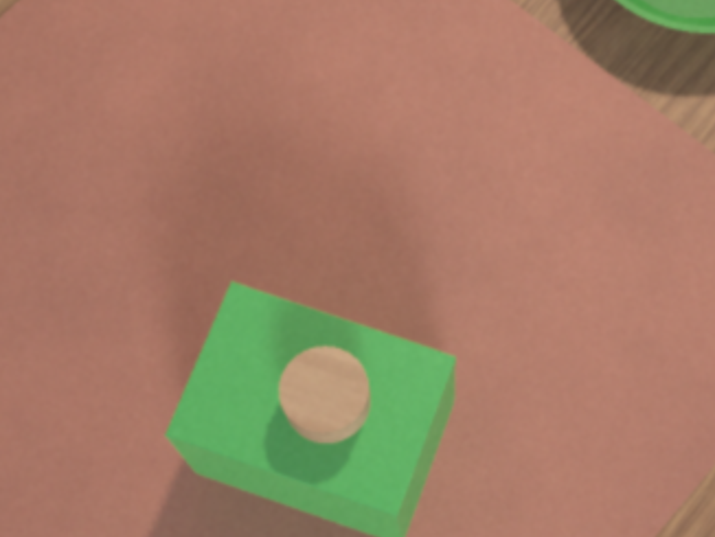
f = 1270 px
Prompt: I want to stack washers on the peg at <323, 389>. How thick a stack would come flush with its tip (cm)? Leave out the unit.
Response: 1.5

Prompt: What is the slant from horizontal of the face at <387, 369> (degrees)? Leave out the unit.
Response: 0

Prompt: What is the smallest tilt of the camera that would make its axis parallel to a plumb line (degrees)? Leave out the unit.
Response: 22

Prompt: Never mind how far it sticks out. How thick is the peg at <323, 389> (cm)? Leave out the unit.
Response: 3.1

